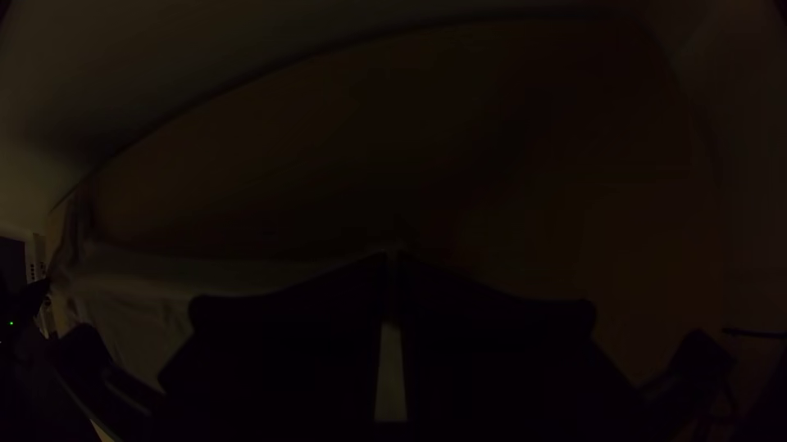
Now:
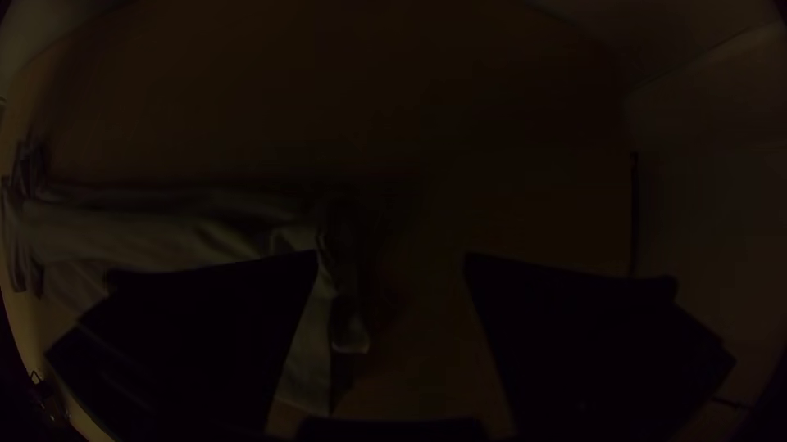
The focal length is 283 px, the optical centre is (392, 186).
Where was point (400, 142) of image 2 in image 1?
[476, 272]
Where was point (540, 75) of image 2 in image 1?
[606, 109]
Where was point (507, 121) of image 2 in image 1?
[590, 191]
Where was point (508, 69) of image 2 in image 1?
[573, 119]
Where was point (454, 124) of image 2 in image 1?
[533, 225]
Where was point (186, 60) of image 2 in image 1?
[200, 221]
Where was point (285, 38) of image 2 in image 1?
[297, 173]
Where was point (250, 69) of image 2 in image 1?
[271, 223]
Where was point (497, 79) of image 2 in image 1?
[565, 140]
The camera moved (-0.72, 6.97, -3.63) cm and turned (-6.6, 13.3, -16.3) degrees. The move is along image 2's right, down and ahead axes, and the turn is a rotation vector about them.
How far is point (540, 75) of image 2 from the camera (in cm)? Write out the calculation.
Same point in image 1: (606, 109)
Lens distortion: too large to triangulate
Depth by eye ≈ 22.7 cm
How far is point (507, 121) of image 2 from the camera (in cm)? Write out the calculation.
Same point in image 1: (590, 191)
Lens distortion: too large to triangulate
Depth by eye ≈ 21.6 cm
